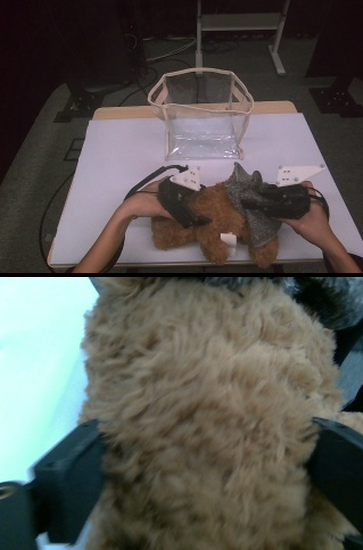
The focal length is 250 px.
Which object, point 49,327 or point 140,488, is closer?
point 140,488

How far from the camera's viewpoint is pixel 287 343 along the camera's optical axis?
0.097 m

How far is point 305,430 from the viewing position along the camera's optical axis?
8.7cm

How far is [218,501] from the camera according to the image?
77 mm

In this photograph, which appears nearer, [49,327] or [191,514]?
[191,514]

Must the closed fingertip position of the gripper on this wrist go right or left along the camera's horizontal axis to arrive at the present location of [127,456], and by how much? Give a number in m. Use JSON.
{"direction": "left", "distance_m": 0.031}

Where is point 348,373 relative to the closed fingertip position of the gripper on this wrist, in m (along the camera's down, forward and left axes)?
(-0.176, 0.901, -0.692)

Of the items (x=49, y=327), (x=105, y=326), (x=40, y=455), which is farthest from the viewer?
(x=49, y=327)

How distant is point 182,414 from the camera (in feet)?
0.275

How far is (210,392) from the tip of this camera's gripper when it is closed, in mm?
31

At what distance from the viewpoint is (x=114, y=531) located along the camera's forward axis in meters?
0.082

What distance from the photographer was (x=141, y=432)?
0.276 feet

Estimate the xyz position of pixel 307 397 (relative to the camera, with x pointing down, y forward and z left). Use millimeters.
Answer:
(-6, 93, -48)

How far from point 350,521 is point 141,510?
0.208 feet

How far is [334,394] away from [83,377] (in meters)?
0.206

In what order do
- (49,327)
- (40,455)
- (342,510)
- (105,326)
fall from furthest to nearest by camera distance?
(49,327) > (40,455) > (105,326) > (342,510)

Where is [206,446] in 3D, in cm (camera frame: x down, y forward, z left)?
(1.1, 8.1, -0.8)

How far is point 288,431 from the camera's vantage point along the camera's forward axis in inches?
3.36

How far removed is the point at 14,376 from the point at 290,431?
246mm

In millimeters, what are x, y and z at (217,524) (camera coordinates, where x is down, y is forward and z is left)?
(34, 76, -11)

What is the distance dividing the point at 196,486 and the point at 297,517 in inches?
1.38

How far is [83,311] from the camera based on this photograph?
27.4 cm

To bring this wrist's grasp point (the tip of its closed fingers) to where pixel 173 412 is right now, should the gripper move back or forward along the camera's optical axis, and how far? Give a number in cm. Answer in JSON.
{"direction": "back", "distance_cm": 2.8}

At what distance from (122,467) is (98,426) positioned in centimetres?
1.8

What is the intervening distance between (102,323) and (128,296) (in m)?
0.016

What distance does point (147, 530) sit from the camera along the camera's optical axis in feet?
0.260

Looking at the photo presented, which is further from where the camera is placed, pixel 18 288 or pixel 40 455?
pixel 18 288
